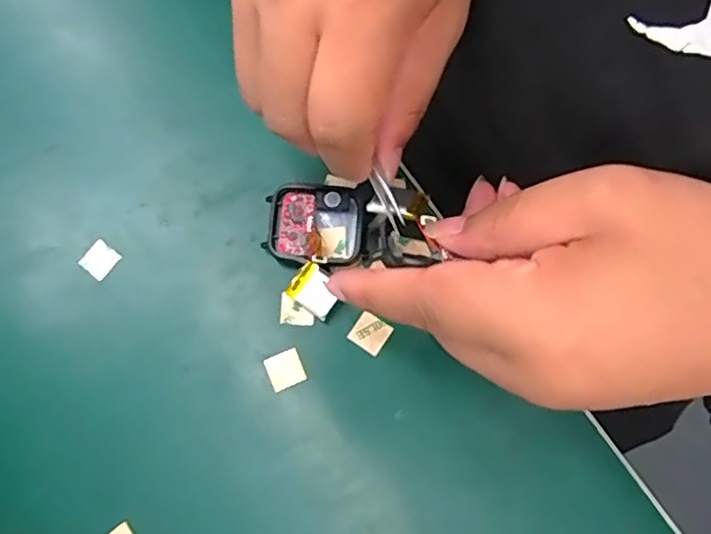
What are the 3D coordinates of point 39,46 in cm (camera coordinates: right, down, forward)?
(-17.2, -12.0, 31.6)

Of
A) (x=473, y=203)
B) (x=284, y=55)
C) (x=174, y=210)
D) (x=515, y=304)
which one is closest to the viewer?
(x=515, y=304)

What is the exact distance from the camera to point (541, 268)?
18.1 cm

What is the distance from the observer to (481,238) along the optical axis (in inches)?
8.55

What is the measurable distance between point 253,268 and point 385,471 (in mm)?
108

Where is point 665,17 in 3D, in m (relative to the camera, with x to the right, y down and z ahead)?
(0.103, -0.083, 0.206)

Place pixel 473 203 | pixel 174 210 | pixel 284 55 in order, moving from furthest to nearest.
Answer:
pixel 174 210
pixel 473 203
pixel 284 55

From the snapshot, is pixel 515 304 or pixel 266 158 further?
pixel 266 158

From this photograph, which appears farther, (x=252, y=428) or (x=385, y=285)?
(x=252, y=428)

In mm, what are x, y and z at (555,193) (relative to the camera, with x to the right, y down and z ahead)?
(66, -24, 201)

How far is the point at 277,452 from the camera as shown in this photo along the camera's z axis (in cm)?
25.8

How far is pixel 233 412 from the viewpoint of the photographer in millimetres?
262

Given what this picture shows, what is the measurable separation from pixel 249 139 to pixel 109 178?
0.239 ft

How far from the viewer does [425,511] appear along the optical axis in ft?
0.825

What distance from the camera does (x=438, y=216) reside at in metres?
0.246

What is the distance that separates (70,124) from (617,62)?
0.255 m

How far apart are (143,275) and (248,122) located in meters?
0.093

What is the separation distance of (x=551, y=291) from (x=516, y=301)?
0.010 metres

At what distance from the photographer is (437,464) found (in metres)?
0.257

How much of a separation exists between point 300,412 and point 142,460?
0.235 feet

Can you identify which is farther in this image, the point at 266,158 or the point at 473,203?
the point at 266,158

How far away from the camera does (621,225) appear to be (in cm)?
18.3

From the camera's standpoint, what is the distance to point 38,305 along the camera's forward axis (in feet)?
0.900
